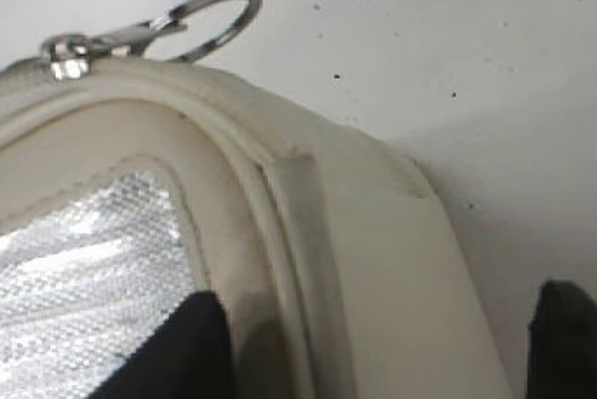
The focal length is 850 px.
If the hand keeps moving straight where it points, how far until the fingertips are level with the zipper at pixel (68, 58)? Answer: Roughly 3.3 centimeters.
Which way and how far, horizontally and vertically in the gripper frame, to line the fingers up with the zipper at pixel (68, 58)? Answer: It's 4.9 centimeters to the left and 3.5 centimeters up.
